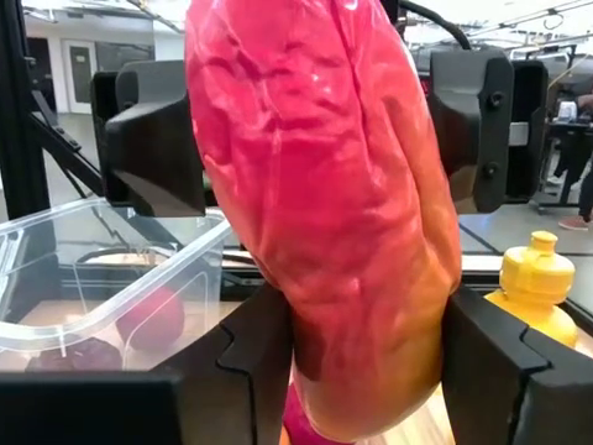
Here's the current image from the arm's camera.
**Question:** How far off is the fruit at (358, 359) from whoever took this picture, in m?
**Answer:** Roughly 0.085 metres.

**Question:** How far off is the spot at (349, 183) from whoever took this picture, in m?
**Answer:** Roughly 0.077 metres.

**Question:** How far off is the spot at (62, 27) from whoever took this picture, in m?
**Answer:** Roughly 4.390 metres.

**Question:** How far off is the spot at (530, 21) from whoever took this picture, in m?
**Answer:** Roughly 4.492 metres.

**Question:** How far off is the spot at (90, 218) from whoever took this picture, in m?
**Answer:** Roughly 0.485 metres.

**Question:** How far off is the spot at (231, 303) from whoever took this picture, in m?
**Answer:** Roughly 0.557 metres.

